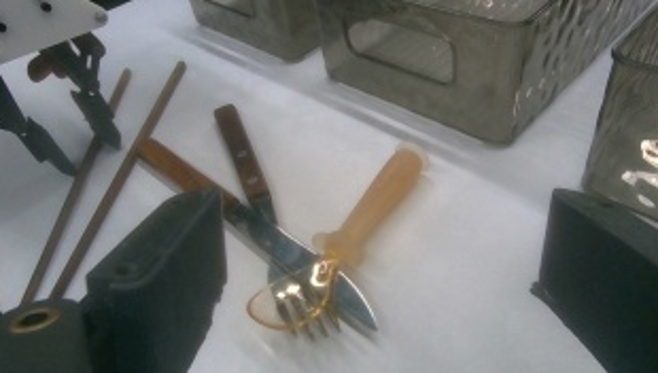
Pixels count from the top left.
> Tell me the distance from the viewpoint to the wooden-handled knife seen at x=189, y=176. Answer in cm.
27.6
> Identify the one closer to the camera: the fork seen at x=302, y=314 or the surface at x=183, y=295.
surface at x=183, y=295
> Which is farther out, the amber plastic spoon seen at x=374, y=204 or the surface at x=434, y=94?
surface at x=434, y=94
